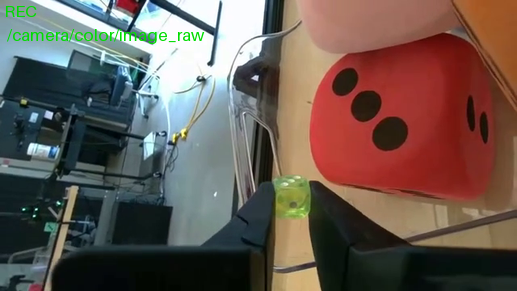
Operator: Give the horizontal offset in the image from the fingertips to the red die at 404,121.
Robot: Right by 5.8 cm
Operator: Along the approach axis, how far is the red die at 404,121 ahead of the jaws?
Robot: ~2.4 cm
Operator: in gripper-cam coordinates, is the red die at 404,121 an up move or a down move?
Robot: Up
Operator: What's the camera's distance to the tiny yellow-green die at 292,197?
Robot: ~9.8 cm
